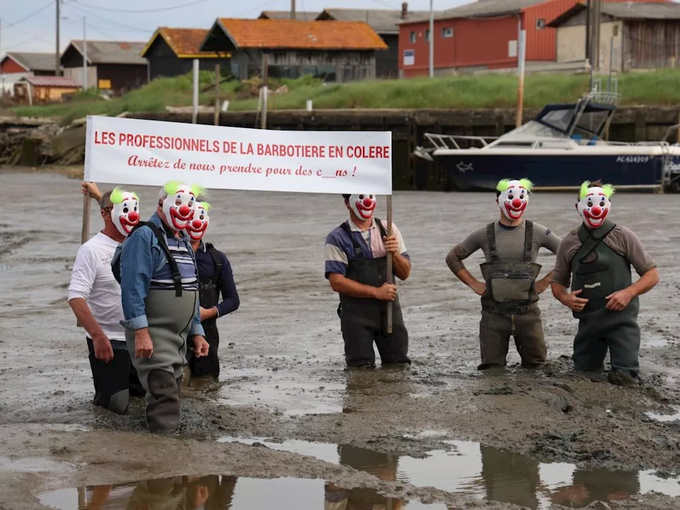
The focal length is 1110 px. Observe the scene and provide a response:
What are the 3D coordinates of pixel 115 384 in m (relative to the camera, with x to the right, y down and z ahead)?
(-1.53, 0.89, 7.59)

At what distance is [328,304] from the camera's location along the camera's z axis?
1285 centimetres

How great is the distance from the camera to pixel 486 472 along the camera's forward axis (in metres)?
6.30

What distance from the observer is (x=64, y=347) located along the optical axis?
10.3 metres

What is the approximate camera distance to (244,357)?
32.3 ft

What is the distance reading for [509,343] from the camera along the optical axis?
10309 millimetres

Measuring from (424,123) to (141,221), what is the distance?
3059 centimetres

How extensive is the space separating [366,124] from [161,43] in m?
41.0

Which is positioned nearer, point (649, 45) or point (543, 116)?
point (543, 116)

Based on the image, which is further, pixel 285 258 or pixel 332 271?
pixel 285 258

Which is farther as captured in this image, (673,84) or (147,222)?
(673,84)

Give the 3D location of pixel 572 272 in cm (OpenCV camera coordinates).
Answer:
(177, 13, 842)

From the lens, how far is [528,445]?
6.80 m

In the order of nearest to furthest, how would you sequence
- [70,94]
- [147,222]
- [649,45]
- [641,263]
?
[147,222] < [641,263] < [649,45] < [70,94]

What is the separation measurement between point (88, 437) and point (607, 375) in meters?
3.93

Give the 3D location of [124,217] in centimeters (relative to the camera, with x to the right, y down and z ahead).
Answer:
(-143, -25, 736)

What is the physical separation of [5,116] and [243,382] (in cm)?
5572

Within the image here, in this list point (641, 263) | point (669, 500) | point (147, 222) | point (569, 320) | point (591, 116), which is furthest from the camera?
point (591, 116)

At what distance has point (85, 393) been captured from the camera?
8233mm

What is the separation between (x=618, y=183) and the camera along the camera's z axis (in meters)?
31.7

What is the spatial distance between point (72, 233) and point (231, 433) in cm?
1575

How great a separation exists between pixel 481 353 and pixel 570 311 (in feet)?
11.3

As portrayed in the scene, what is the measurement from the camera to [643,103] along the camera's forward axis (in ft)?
118
